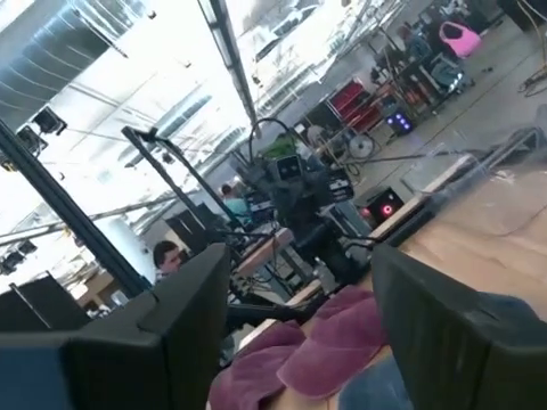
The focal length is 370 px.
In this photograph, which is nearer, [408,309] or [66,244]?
[408,309]

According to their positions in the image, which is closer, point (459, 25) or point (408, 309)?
point (408, 309)

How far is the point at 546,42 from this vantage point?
141.45 inches

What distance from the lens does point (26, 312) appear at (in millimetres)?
2213

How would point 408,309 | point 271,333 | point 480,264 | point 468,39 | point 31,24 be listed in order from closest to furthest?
point 408,309
point 480,264
point 271,333
point 31,24
point 468,39

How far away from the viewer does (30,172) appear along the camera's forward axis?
2.365ft

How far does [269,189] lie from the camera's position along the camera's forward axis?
62.3 centimetres

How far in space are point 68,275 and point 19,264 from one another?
18.97 inches

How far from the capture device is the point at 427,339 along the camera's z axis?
0.077 metres

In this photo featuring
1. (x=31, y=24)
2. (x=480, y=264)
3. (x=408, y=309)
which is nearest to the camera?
(x=408, y=309)

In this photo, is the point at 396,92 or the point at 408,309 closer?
the point at 408,309

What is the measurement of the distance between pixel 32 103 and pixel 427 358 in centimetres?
306.2

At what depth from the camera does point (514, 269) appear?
44.8 cm

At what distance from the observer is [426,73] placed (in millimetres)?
4348

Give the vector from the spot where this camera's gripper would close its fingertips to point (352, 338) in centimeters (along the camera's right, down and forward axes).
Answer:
(10.0, 16.6, 40.5)

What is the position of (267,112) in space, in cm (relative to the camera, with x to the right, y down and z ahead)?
(-8.1, -119.7, 481.2)

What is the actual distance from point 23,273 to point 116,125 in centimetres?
184.7

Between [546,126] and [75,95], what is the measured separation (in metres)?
3.519

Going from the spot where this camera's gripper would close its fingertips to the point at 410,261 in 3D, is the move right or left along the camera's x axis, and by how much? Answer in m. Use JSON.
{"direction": "right", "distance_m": 0.024}

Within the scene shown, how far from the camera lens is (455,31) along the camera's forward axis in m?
4.103

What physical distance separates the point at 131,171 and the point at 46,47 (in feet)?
7.120

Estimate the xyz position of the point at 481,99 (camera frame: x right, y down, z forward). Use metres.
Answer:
(2.462, -1.247, 4.407)

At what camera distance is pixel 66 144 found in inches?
141.20

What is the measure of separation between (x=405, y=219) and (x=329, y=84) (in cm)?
429.4

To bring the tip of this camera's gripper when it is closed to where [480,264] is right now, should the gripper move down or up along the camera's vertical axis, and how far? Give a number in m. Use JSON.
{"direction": "down", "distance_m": 0.062}

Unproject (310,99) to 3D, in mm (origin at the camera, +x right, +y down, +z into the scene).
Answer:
(476, -1356, 4805)

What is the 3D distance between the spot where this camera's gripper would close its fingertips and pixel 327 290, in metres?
0.677
